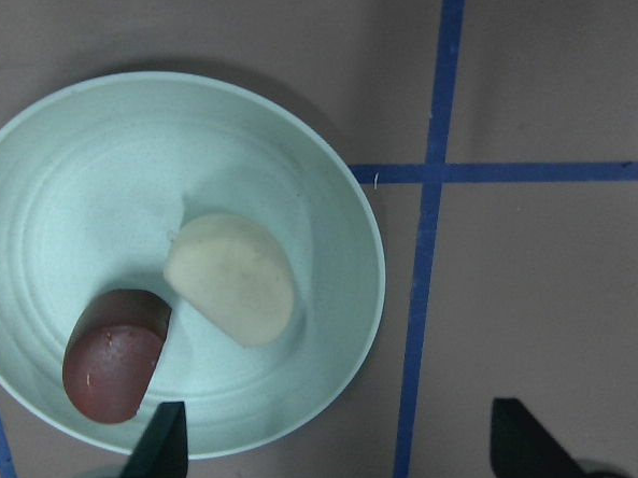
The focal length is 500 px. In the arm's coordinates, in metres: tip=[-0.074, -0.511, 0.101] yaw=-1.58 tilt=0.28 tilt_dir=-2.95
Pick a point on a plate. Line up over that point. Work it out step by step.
Plate: at (72, 205)
Where the gripper would land: (309, 272)
Gap right in the image ≈ -0.112 m
Gap up in the image ≈ 0.040 m
Image right, in the arm's axes = (cos(yaw), sin(yaw)) = (cos(-1.58), sin(-1.58)) = (-0.009, -1.000)
Image up, in the arm's axes = (-sin(yaw), cos(yaw)) = (1.000, -0.009)
Move = gap right · image right + gap up · image up = -0.112 · (-0.009, -1.000) + 0.040 · (1.000, -0.009) = (0.041, 0.112) m
Target = tip + move = (-0.074, -0.511) + (0.041, 0.112) = (-0.033, -0.399) m
Distance to move = √(0.041² + 0.112²) = 0.119 m
Lined up before the move (within 0.02 m)? 0.119 ≥ 0.02, so no
